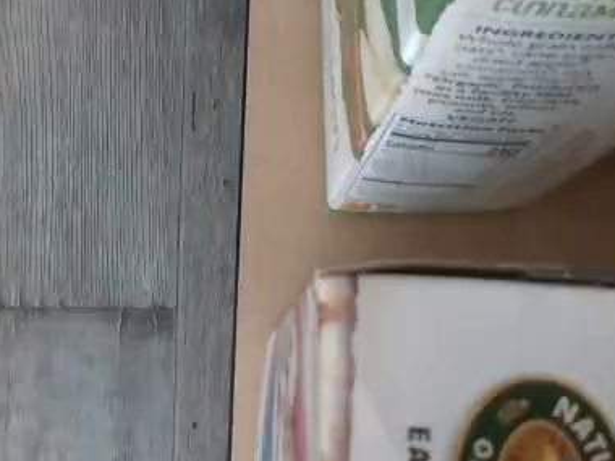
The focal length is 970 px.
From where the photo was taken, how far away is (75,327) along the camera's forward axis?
398 mm

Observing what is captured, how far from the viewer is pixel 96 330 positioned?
39.8 centimetres

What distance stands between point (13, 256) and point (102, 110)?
0.071 m

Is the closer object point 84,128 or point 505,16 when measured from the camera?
point 505,16

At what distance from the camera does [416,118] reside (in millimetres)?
208

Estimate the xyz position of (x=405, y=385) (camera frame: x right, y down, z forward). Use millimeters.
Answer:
(11, 18, 112)

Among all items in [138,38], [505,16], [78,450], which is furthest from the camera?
[138,38]

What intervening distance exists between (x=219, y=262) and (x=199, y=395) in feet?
0.178

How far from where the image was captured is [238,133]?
414mm

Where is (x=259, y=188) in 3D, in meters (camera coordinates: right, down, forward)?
(-0.016, -0.014, 0.330)

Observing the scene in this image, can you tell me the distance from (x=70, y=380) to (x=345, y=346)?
301 millimetres

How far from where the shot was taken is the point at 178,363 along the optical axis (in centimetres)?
39.7

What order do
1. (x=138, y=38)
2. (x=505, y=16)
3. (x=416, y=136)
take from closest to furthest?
(x=505, y=16), (x=416, y=136), (x=138, y=38)

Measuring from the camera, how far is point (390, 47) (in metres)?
0.188

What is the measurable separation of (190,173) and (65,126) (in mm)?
57

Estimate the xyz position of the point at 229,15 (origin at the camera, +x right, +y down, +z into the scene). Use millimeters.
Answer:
(-34, -94, 423)

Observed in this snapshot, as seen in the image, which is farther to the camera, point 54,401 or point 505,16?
point 54,401

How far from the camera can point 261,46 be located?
33.9cm

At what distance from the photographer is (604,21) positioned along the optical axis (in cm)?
15.1

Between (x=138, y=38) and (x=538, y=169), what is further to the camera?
(x=138, y=38)

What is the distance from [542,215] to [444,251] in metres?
0.036

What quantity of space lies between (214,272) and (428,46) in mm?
250

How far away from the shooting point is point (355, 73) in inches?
9.29
